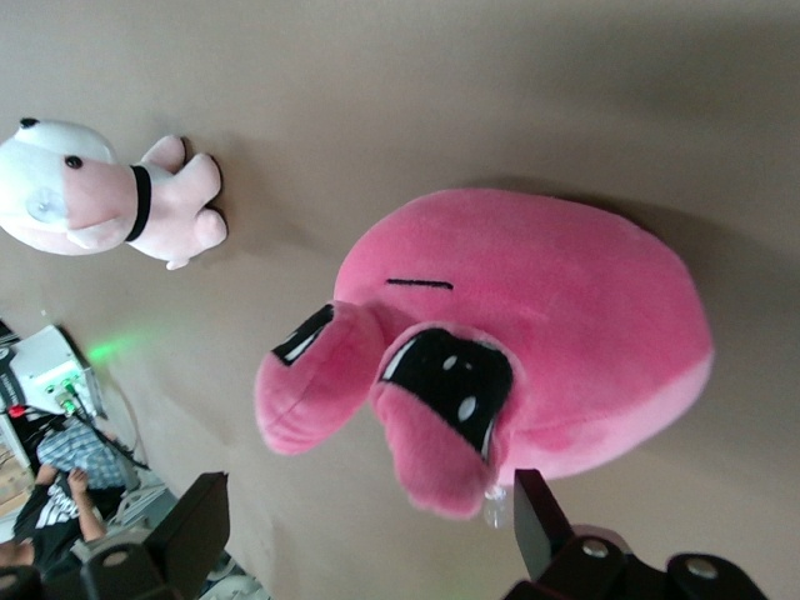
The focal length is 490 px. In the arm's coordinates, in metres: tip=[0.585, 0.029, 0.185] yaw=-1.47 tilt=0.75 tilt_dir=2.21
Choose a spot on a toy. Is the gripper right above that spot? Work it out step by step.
Toy: at (500, 338)
Going straight down, the gripper lands at: (574, 288)
Offset right in the image ~ 0.013 m (measured in the arm's xy plane; from this camera angle, the point appears left of the landing spot)
Offset up in the image ~ 0.031 m (measured in the arm's xy plane; from this camera angle, the point appears below the landing spot)
Image right, in the arm's axes = (cos(yaw), sin(yaw)) = (cos(-1.47), sin(-1.47)) = (0.101, -0.995)
Image up, in the arm's axes = (-sin(yaw), cos(yaw)) = (0.995, 0.101)
Move = offset right * image right + offset up * image up = 0.013 * (0.101, -0.995) + 0.031 * (0.995, 0.101) = (0.032, -0.010) m
Target = tip + move = (0.585, 0.029) + (0.032, -0.010) = (0.617, 0.019) m
Distance to move = sqrt(0.032**2 + (-0.010)**2) = 0.034 m
Lined up (within 0.02 m)? 0.034 >= 0.02, so no
